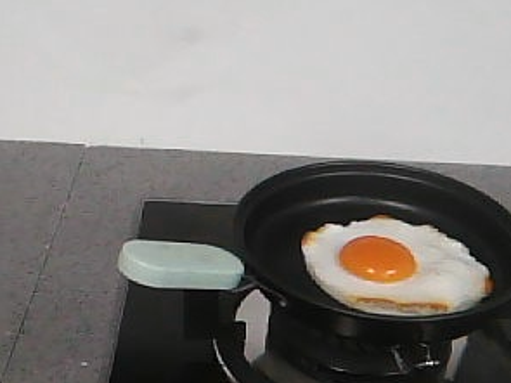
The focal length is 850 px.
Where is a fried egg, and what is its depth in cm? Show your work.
Pixel: (381, 264)
Opposite edges: (305, 265), (482, 265)
Apparent size = 482 - 305 = 177 px
Real size: about 10.0 cm
Distance from the camera = focal length * real size / apparent size = 850 * 10.0 / 177 = 48.0 cm
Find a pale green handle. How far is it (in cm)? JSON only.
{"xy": [151, 264], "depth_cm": 38.7}
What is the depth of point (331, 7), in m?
0.69
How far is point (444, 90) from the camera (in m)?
0.73
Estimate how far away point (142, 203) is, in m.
0.67
